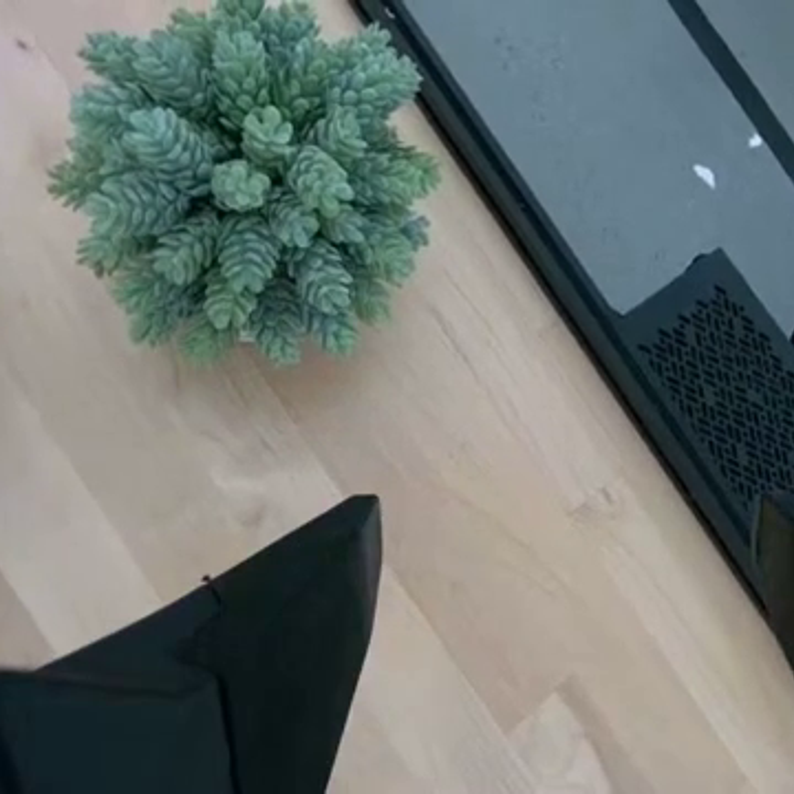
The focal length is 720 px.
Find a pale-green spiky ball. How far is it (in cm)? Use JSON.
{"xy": [241, 175], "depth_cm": 24.2}
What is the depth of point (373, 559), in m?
0.10
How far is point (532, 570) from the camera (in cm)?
38.2
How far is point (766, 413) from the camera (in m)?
0.78
